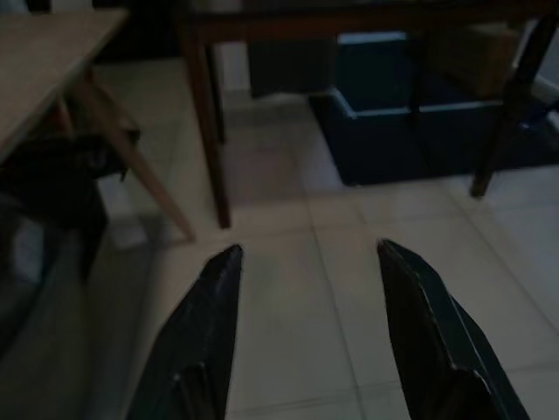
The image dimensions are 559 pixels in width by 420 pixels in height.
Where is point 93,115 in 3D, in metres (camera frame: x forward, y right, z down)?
(0.792, -0.419, -0.204)

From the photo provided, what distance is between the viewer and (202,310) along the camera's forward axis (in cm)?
7.6

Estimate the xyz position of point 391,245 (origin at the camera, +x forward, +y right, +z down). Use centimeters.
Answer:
(11.9, 3.7, 1.2)

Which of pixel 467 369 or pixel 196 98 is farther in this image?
pixel 196 98

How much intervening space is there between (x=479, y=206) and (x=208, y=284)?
135.3cm

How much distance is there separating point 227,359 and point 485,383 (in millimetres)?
54

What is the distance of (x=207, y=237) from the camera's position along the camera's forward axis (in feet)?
3.88

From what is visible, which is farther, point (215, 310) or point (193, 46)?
point (193, 46)

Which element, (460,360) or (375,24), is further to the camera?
(375,24)

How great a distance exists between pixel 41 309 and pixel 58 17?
646 millimetres

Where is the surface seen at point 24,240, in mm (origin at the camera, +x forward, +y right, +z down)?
(630, -454, 57)

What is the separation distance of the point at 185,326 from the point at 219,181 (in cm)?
104.5

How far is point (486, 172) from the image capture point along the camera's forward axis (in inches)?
47.64

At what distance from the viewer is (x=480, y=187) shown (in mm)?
1248

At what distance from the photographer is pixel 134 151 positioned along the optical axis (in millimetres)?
878

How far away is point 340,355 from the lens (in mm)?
852

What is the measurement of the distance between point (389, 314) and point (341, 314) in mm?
887

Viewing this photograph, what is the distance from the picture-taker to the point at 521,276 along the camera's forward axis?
1007mm

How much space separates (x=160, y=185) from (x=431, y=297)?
97.9 cm

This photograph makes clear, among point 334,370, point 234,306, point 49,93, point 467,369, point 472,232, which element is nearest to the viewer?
point 467,369

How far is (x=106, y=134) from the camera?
82.3 centimetres

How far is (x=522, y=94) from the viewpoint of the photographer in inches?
40.79

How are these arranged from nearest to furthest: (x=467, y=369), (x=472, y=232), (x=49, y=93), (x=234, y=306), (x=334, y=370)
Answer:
(x=467, y=369) → (x=234, y=306) → (x=49, y=93) → (x=334, y=370) → (x=472, y=232)
